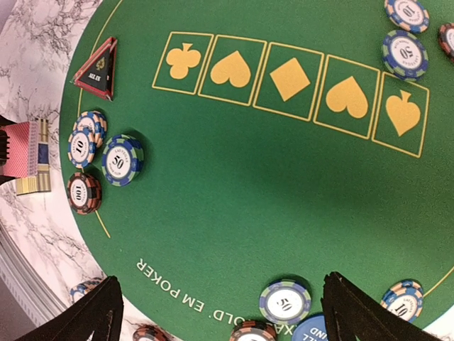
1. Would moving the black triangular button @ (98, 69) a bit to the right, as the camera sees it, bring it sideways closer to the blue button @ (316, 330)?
Yes.
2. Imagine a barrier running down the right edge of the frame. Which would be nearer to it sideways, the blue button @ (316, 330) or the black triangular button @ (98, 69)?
The blue button.
